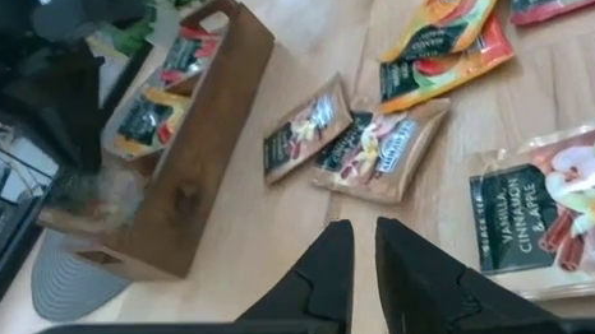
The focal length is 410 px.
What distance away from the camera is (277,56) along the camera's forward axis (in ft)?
1.254

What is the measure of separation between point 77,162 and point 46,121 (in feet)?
0.108

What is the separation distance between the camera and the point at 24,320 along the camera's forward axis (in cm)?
44.8

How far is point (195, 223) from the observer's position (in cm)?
30.2

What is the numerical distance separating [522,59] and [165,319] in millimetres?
266

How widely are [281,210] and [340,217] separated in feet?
0.161

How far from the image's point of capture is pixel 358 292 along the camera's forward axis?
190 millimetres

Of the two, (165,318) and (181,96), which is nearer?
(165,318)

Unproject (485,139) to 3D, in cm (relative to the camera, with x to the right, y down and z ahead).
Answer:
(8.7, -1.3, 18.6)

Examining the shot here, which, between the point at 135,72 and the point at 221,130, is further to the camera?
the point at 135,72

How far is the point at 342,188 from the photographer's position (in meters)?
0.230

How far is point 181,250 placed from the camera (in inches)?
11.41

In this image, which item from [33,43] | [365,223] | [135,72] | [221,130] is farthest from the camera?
[135,72]

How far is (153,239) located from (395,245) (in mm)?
224

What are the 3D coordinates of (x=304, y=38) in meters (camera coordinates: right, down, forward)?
(0.007, -0.114, 0.365)

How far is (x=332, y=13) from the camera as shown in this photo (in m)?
0.356

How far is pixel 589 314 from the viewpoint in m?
0.125

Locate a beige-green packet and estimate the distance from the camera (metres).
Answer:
(586, 198), 0.133 metres
